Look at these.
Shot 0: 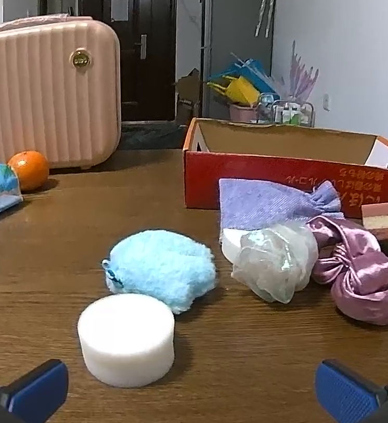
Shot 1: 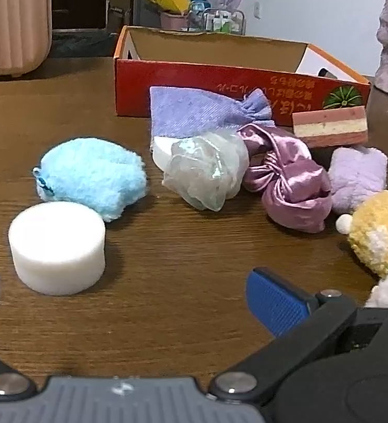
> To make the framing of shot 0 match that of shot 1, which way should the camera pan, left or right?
right
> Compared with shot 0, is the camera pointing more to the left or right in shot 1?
right
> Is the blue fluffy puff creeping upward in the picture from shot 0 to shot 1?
yes
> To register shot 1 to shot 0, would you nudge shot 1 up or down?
down
